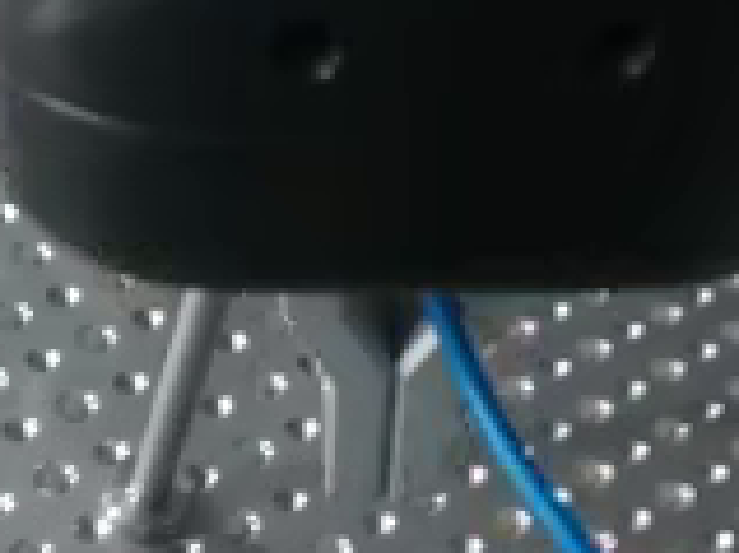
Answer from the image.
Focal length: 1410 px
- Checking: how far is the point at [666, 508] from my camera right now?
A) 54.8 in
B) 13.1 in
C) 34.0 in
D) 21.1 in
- B) 13.1 in
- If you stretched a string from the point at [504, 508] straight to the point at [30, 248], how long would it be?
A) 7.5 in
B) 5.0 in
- B) 5.0 in
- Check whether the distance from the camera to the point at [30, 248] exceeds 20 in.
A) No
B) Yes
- A) No
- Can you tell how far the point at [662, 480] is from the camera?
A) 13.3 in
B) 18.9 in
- A) 13.3 in
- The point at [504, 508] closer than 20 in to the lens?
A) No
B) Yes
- B) Yes
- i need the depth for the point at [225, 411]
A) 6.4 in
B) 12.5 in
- B) 12.5 in
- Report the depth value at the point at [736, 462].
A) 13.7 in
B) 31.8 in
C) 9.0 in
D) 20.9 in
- A) 13.7 in
